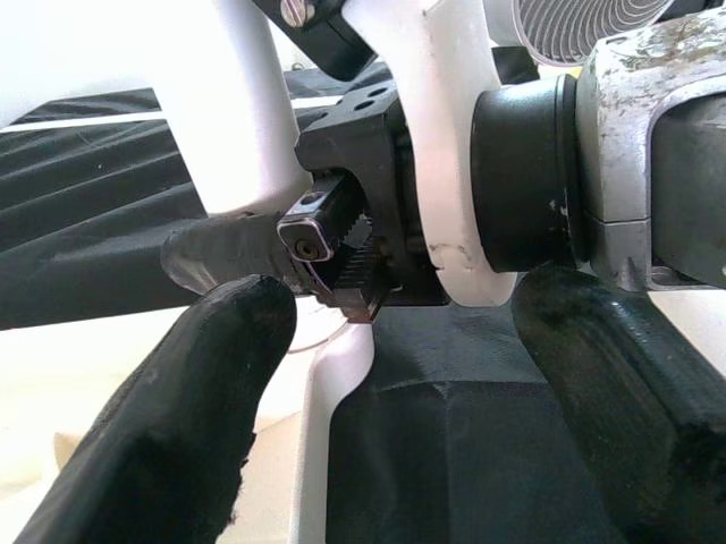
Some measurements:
pixel column 149, row 370 depth from viewpoint: 66 mm
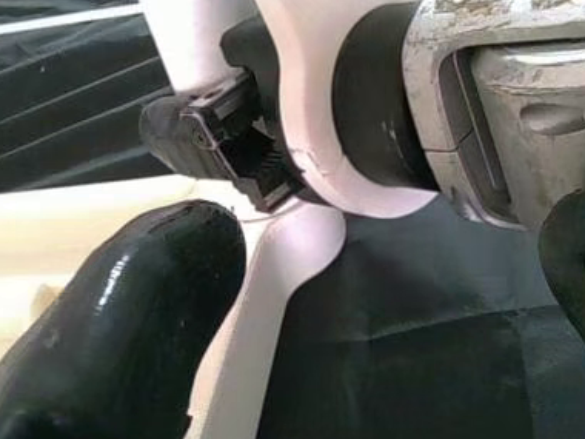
pixel column 427, row 103 depth from viewpoint: 108 mm
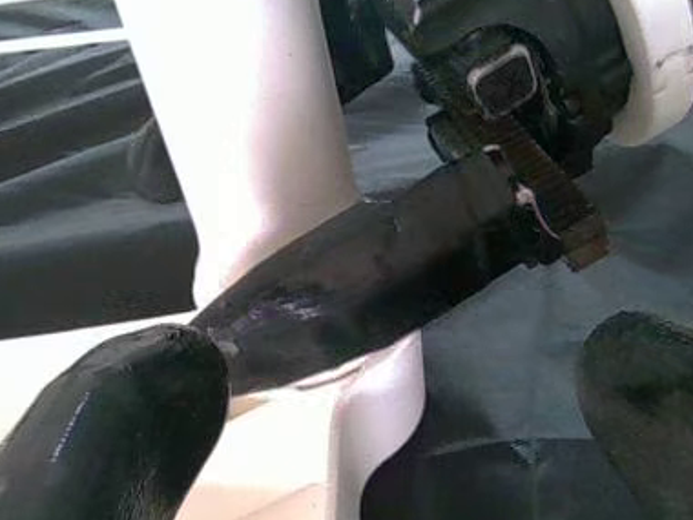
pixel column 442, row 31 depth from viewpoint: 137 mm
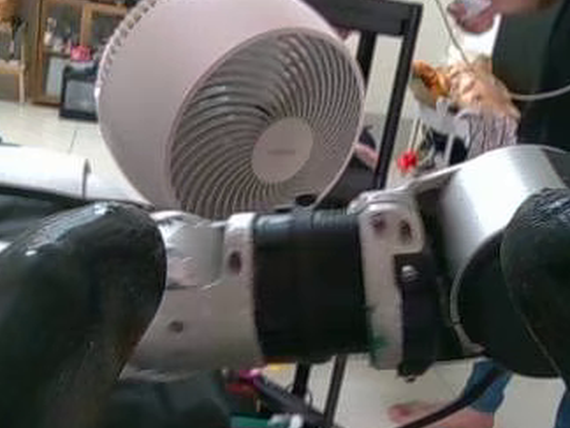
pixel column 280, row 342 depth from viewpoint: 243 mm
